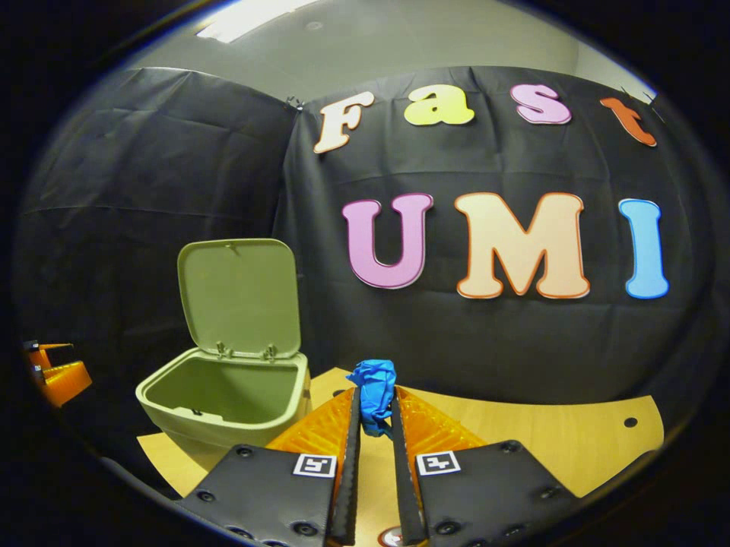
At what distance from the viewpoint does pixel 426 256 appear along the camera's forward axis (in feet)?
2.12

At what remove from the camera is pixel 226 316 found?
0.907ft

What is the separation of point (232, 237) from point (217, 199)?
18.3 centimetres

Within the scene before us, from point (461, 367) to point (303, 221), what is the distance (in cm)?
76.8

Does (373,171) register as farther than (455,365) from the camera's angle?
Yes

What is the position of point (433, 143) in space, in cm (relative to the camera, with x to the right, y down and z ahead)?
(20.1, -45.0, 64.6)

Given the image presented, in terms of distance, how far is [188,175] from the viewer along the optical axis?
2.395ft

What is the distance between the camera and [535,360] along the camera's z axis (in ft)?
1.57

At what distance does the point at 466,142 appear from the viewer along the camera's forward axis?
1.946 ft

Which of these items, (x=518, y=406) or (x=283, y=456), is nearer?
(x=283, y=456)

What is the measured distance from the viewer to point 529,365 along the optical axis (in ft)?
1.59

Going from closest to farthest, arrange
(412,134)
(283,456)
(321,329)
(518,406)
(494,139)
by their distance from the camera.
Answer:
(283,456) → (518,406) → (494,139) → (412,134) → (321,329)

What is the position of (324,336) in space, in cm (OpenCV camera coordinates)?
(-14.2, 24.4, 83.9)

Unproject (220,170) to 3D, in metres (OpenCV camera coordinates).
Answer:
(-0.579, -0.492, 0.815)

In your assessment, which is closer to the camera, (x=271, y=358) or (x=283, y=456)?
(x=283, y=456)

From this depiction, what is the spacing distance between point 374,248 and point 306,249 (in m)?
0.29

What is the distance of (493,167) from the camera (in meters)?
0.55

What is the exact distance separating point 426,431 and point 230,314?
275 millimetres

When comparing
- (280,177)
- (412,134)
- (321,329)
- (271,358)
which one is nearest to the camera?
(271,358)

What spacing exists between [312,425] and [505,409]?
2.019 feet

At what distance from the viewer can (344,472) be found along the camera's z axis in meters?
0.06

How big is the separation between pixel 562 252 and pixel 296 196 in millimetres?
926

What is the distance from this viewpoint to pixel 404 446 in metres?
0.07
